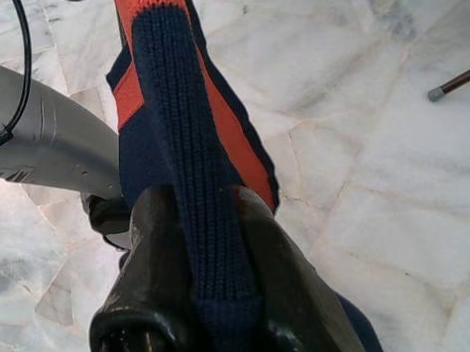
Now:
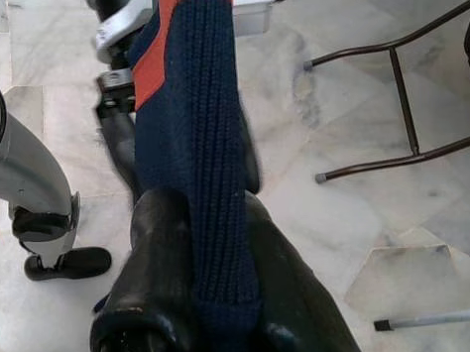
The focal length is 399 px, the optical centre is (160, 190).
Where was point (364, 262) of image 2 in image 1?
out of view
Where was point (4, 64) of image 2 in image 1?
[57, 77]
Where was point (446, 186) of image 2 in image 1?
out of view
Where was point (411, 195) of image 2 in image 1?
out of view
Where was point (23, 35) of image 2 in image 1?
[68, 43]
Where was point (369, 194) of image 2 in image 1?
out of view
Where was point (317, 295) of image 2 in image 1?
on the gripper
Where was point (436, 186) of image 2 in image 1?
out of view
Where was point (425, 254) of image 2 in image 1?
out of view
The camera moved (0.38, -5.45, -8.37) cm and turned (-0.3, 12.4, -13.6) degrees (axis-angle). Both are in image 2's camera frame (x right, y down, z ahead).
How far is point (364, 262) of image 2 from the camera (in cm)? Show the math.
In image 1: out of view, so can't triangulate
Estimated depth ≈ 95.0 cm
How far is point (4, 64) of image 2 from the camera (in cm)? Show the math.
In image 1: (57, 77)
Lens distortion: small
Without the rotation = (57, 77) rotated by (0.3, -12.4, 13.6) degrees = (-8, 33)
Shift in y = 33 − 64 = -31 px
Pixels from centre = 33 − 190 = -157 px
Depth = (focal length × move down − pixels from centre × move ahead) ÷ shift = (399 × (-5.45) − (-157) × (-8.37)) ÷ (-31) = (-2174.55 − 1314.09) ÷ (-31) = -3488.64 ÷ (-31) = 112.5 cm
